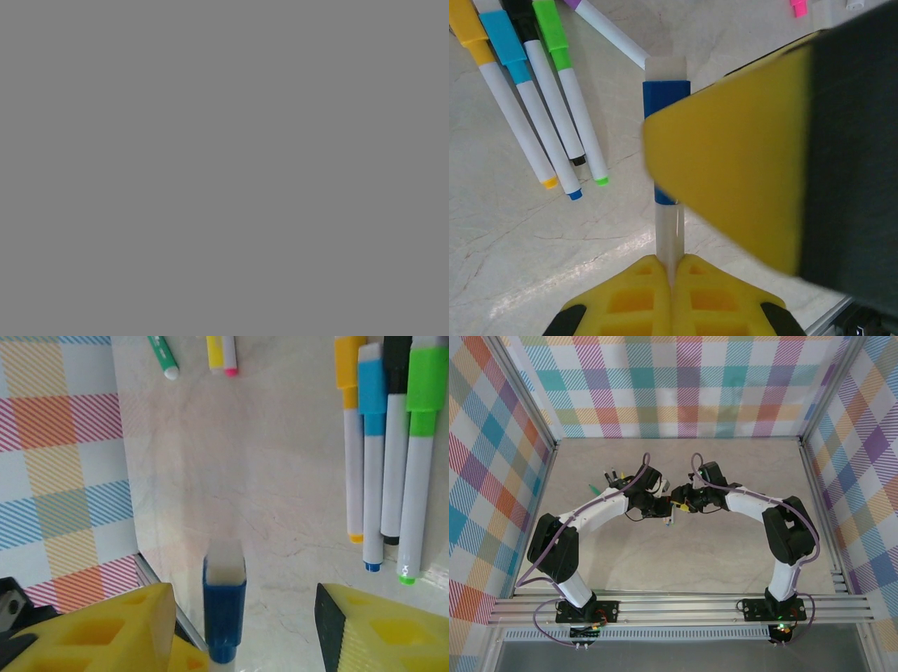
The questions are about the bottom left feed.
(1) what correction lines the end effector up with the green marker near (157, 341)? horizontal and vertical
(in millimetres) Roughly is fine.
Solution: left by 93 mm; up by 56 mm
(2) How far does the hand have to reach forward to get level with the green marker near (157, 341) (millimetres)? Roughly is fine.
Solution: about 304 mm
